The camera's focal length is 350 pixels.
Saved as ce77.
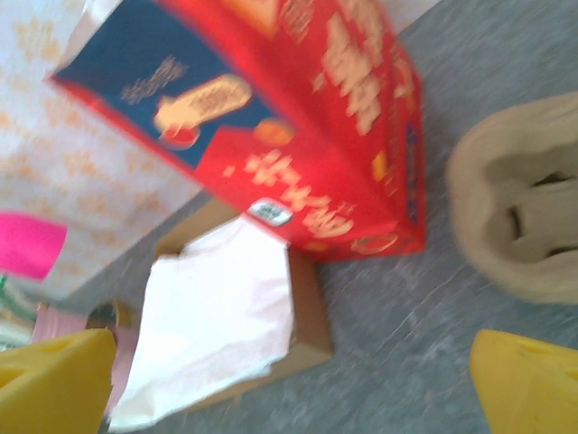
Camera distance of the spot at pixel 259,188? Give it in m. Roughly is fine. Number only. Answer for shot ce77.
0.25

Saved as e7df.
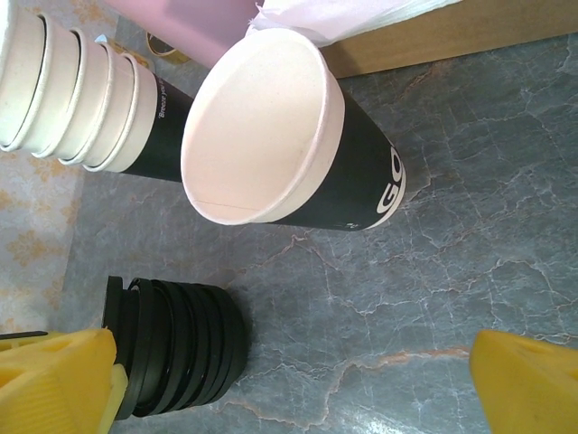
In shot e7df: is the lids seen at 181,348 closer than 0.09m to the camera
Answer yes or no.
No.

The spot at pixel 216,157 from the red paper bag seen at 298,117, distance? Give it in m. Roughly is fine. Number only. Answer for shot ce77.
0.07

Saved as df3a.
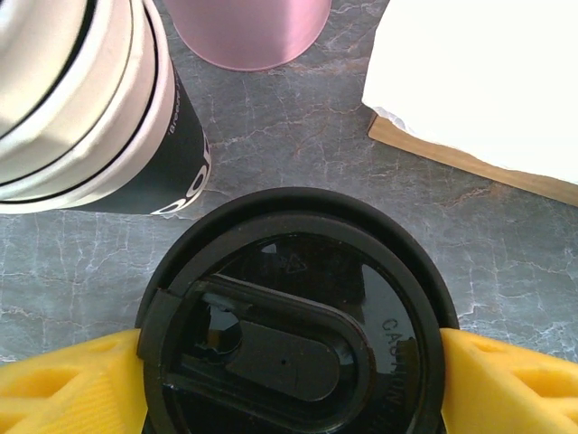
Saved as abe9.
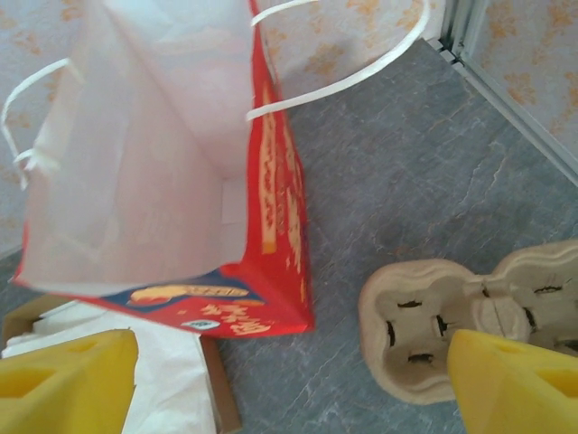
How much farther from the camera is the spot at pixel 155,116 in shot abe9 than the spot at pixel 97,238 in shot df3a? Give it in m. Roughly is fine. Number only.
0.09

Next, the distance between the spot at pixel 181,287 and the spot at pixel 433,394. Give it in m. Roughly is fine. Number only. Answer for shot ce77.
0.30

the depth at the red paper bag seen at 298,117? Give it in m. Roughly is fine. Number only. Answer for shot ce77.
0.18

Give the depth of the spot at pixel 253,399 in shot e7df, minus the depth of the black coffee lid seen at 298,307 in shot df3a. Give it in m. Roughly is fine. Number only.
0.18

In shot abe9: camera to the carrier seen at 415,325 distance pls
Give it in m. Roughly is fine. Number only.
0.31

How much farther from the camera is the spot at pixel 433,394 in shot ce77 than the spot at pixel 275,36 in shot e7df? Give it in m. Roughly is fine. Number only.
0.10

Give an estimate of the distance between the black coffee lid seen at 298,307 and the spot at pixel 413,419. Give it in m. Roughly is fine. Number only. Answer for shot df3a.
0.04

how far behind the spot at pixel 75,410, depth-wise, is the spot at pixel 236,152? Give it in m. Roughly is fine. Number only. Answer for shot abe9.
0.35

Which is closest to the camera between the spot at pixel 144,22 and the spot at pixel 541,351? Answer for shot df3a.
spot at pixel 144,22

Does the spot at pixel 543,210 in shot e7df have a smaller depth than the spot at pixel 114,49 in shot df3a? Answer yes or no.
No.

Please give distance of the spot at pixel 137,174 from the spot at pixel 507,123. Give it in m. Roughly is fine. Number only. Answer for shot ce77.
0.55

